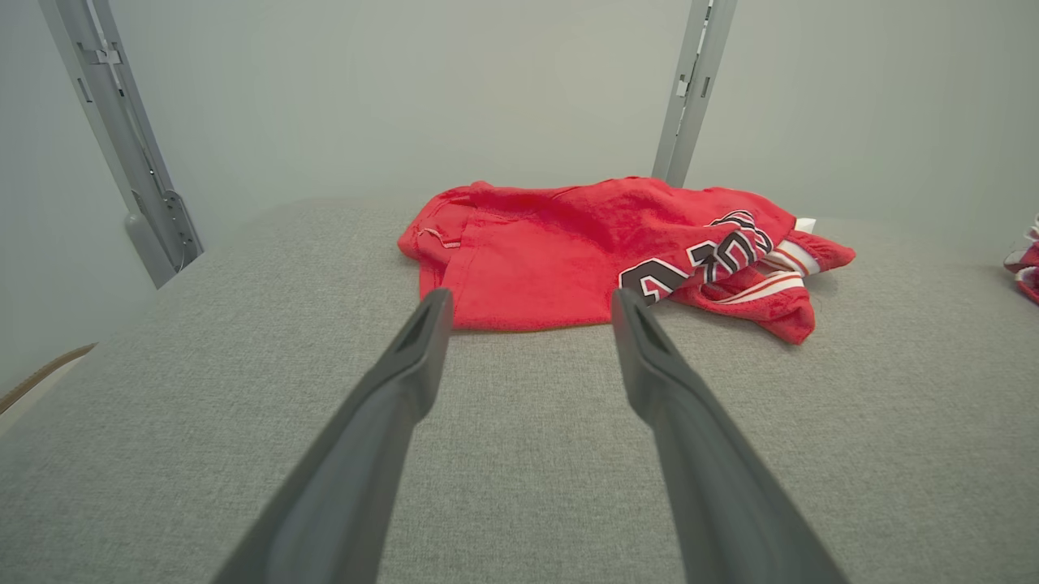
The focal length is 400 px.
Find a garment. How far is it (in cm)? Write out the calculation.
Location: (569, 251)
Endpoints: (399, 247), (845, 265)
Span in pixels = sqrt((845 - 399)^2 + (265 - 247)^2) = 446 px
Real span: about 38.1 cm
Distance = focal length * real span / span in pixels = 400 * 38.1 / 446 = 34.2 cm
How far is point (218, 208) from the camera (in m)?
0.802
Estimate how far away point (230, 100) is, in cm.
69.3
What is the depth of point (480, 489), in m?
0.201
